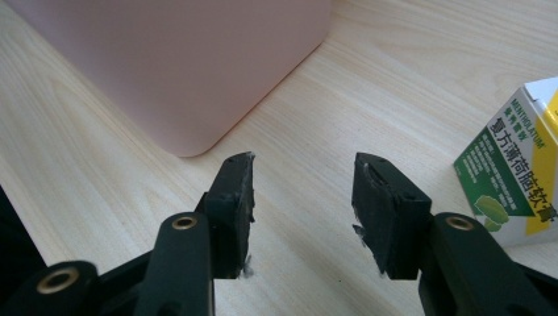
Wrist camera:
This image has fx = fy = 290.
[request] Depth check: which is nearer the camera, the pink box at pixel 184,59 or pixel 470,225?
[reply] Pixel 470,225
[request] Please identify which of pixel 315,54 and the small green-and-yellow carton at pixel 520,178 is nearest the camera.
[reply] The small green-and-yellow carton at pixel 520,178
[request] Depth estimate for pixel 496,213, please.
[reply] 12.1 cm
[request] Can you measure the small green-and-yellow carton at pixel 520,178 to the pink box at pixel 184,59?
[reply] 13.9 cm
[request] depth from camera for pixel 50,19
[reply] 8.5 cm
